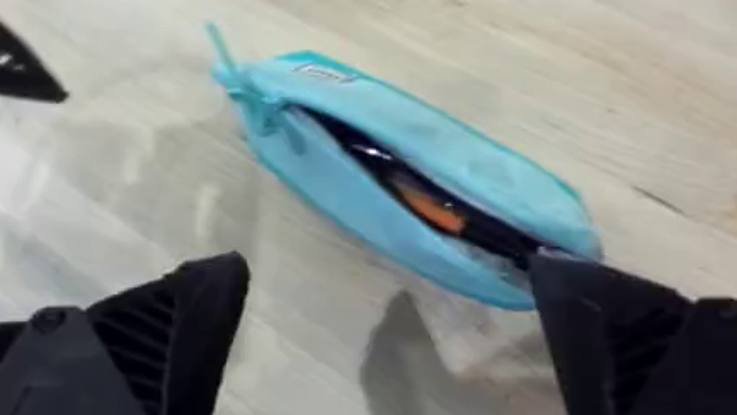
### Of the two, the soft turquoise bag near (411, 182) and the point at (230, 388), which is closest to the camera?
soft turquoise bag near (411, 182)

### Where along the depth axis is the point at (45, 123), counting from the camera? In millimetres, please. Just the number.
475

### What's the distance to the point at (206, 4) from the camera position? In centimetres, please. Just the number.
45.6

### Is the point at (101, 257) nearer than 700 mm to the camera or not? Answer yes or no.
Yes.

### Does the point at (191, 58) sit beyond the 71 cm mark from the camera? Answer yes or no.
No.

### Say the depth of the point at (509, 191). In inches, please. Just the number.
11.5

